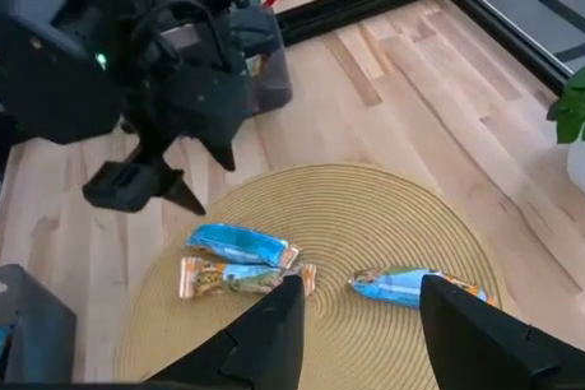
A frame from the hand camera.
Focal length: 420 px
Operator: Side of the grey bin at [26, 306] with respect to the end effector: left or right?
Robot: Left.
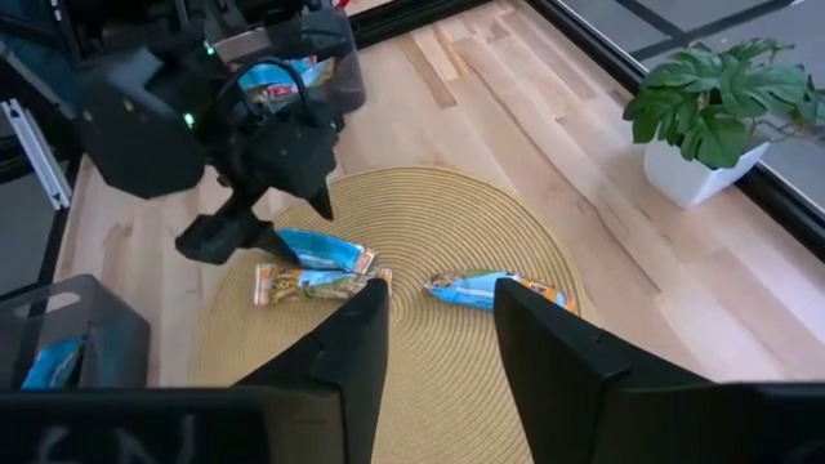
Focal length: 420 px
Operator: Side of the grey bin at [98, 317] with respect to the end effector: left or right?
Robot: Left.
